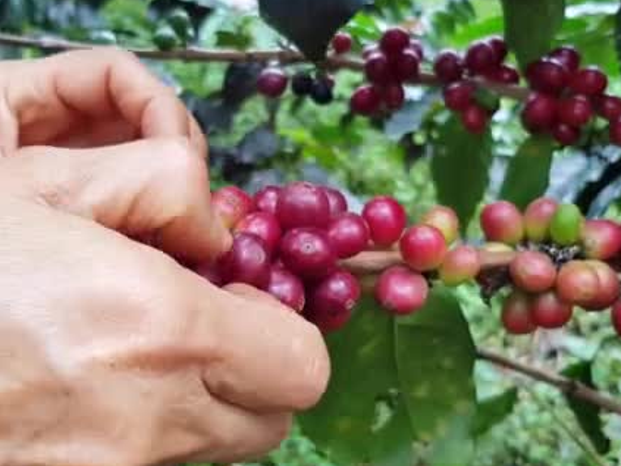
**Question:** is the coffee cherry at x=303, y=206 thinner than 0.034 m across
(yes/no)
**Answer:** yes

**Question:** Estimate how far the coffee cherry at x=303, y=206 lies from the red coffee cherry at x=401, y=290 in the physical scene. Measure in m. Just the number.
**Answer:** 0.037

**Question:** I'm about to grab the red coffee cherry at x=401, y=290. How wide is it (m)? Just the number.
**Answer:** 0.013

